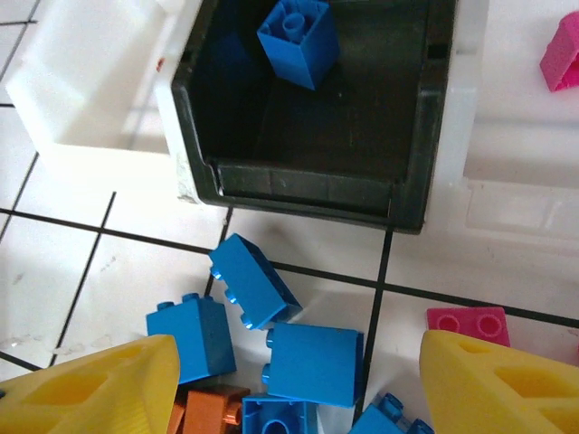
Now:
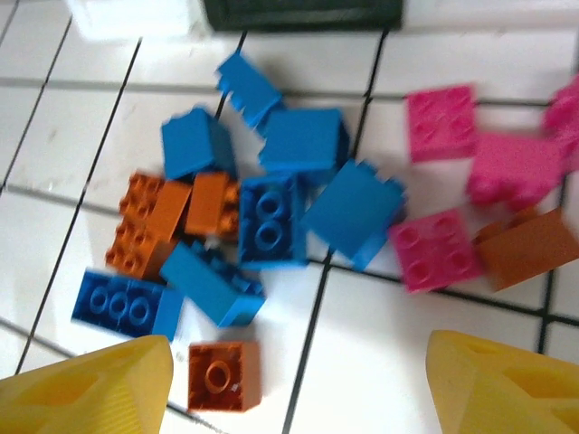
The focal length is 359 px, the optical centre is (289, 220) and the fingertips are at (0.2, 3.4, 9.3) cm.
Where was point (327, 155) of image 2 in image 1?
[345, 394]
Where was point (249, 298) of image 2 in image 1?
out of view
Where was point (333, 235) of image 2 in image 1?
out of view
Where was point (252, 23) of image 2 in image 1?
[250, 203]
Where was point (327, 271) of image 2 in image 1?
out of view
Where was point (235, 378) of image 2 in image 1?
out of view
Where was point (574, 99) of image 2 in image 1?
out of view
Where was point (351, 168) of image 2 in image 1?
[374, 412]
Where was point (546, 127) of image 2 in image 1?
out of view
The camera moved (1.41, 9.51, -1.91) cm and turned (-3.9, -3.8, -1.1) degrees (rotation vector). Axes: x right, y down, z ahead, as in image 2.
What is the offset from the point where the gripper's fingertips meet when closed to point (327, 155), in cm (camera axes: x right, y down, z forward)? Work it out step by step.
In image 1: (345, 394)
Lens distortion: small
Without the rotation = (345, 394) rotated by (3.9, 3.8, 1.1) degrees = (365, 368)
Parallax in y = 368 - 155 = 213 px
Pixels from centre = 368 - 220 = 148 px
Depth = (focal length * move down - pixels from centre * move ahead) / parallax = (359 * 9.51 - 148 * (-1.91)) / 213 = (3414.09 - (-282.68)) / 213 = 3696.77 / 213 = 17.4 cm
Right of the camera = (x - centre x) * depth / focal length = (327 - 289) * 17.4 / 359 = 1.8 cm
Down from the camera = (y - centre y) * depth / focal length = (155 - 220) * 17.4 / 359 = -3.2 cm
Offset = (right, down, depth) - fingertips = (1.8, -3.2, 17.4) - (0.2, 3.4, 9.3) = (1.6, -6.6, 8.1) cm
Would closing now pinch that exact spot? no
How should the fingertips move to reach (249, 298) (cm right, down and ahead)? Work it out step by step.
In image 1: out of view, so can't triangulate
Depth by eye: about 18.0 cm
Right of the camera = (x - centre x) * depth / focal length = (249 - 289) * 18.0 / 359 = -2.0 cm
Down from the camera = (y - centre y) * depth / focal length = (298 - 220) * 18.0 / 359 = 3.9 cm
Offset = (right, down, depth) - fingertips = (-2.0, 3.9, 18.0) - (0.2, 3.4, 9.3) = (-2.2, 0.5, 8.7) cm
Would closing now pinch that exact spot? no
